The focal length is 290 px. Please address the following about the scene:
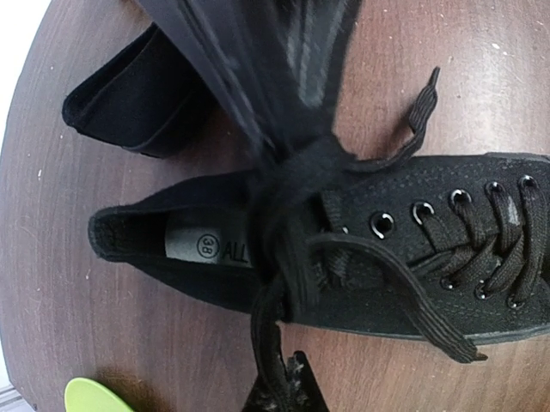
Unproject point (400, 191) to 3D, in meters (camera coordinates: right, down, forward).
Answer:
(0.041, -0.008, 0.095)

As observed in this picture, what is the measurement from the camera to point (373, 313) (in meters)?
0.104

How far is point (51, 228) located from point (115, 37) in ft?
0.652

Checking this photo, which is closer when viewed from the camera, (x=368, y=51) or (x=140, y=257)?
(x=140, y=257)

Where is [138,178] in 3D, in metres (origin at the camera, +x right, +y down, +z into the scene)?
(-0.103, -0.026, 0.189)

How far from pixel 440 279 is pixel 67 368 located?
1.132ft

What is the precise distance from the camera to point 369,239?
0.082 metres

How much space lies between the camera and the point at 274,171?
2.66 inches

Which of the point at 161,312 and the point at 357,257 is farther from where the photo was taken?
the point at 161,312

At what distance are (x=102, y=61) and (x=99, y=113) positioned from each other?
153 mm

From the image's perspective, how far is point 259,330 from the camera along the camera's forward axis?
80 millimetres

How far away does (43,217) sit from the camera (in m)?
0.231

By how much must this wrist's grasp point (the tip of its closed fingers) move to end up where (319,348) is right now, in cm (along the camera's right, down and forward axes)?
(1.9, 2.2, 5.6)

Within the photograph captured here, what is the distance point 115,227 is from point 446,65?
0.192 m

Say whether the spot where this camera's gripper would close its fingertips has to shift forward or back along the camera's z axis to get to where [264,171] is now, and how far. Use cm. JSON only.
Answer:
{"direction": "back", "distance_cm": 2.3}

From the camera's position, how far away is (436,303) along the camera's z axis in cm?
9.9

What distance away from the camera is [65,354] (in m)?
0.220

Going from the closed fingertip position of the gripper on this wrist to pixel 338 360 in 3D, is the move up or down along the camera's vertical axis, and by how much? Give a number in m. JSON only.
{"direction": "down", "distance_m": 0.029}

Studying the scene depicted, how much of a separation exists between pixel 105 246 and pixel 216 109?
10.9cm

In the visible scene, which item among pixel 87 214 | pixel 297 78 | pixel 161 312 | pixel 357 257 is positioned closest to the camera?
pixel 297 78

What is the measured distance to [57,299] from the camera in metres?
0.222

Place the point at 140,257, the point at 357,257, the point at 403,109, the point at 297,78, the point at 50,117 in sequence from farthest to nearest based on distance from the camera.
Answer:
the point at 50,117, the point at 403,109, the point at 140,257, the point at 357,257, the point at 297,78

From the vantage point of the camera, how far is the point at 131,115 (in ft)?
0.434

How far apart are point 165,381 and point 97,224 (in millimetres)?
142

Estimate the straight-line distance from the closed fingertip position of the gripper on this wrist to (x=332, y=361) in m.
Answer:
0.067

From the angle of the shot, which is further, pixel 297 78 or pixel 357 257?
pixel 357 257

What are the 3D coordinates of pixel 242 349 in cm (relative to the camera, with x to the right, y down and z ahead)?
(-2.4, 8.2, 16.2)
